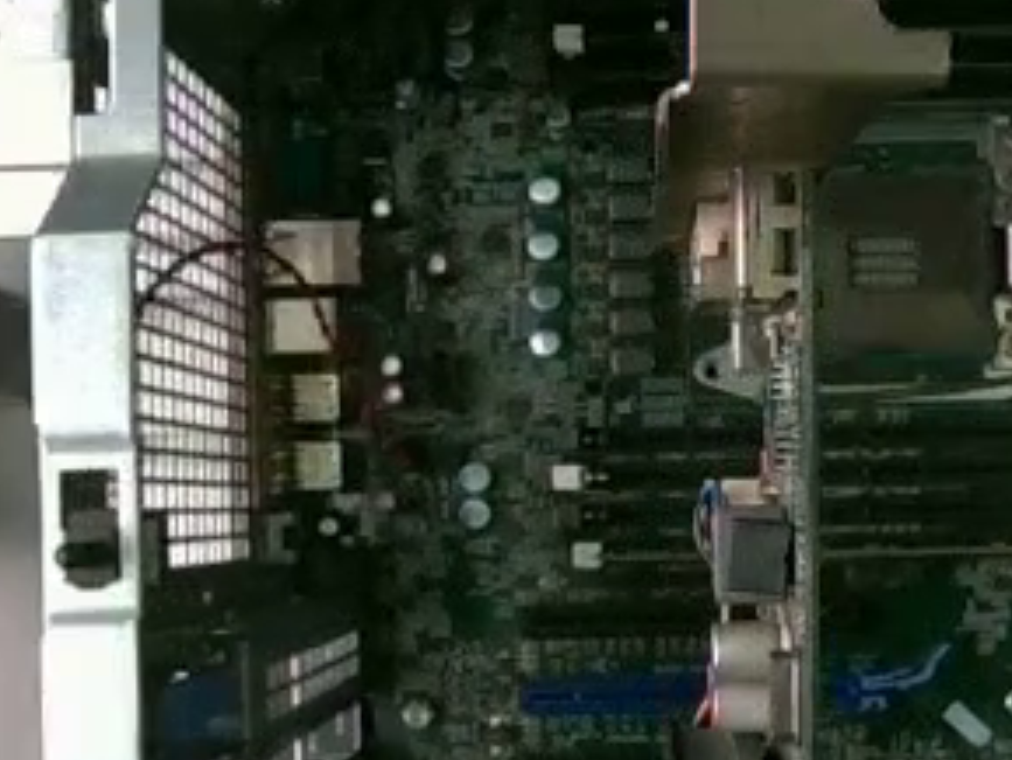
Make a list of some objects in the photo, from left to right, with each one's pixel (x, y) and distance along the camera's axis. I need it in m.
1. blue plastic part: [204, 705]; 0.265 m
2. blue plastic part: [667, 691]; 0.375 m
3. blue plastic part: [856, 691]; 0.377 m

